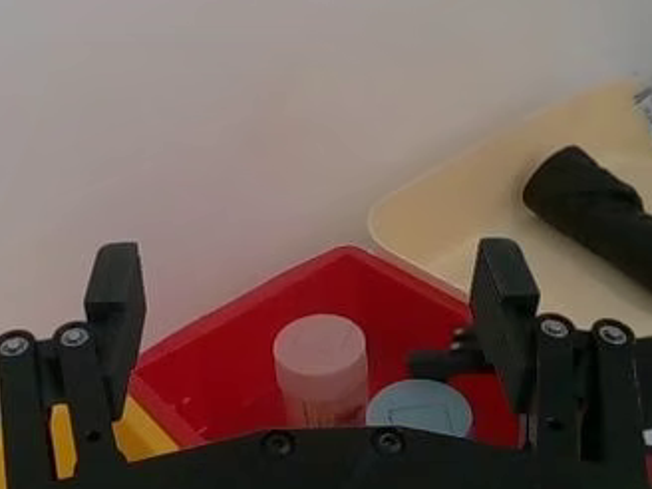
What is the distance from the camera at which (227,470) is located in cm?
11.0

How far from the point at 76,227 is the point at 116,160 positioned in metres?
0.048

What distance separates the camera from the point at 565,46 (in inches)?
29.77

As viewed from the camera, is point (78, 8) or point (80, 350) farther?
point (78, 8)

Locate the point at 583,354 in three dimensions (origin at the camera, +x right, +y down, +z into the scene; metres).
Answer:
(0.048, 0.021, 0.150)

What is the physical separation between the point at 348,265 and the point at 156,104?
0.530 ft

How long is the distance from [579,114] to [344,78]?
0.231m

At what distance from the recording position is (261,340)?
0.494 meters

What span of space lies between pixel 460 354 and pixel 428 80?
31.7 centimetres

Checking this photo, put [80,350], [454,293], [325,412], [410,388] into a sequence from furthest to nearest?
[454,293], [325,412], [410,388], [80,350]

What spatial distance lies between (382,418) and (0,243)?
0.244 m

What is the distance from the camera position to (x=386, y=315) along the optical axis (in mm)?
510

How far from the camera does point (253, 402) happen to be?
1.656 feet

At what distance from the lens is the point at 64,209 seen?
0.470 m

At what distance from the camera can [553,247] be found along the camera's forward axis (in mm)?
616

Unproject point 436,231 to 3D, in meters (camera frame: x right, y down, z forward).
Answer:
(0.083, -0.010, 0.595)

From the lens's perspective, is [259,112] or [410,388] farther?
[259,112]

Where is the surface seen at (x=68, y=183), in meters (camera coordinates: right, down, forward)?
(-0.155, -0.037, 0.465)

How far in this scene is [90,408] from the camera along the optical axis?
0.138m

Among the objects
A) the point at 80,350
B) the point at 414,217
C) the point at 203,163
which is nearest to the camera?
the point at 80,350

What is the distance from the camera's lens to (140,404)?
0.414 metres

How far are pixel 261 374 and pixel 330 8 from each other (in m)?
0.258

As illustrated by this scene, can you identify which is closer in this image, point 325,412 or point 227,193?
point 325,412
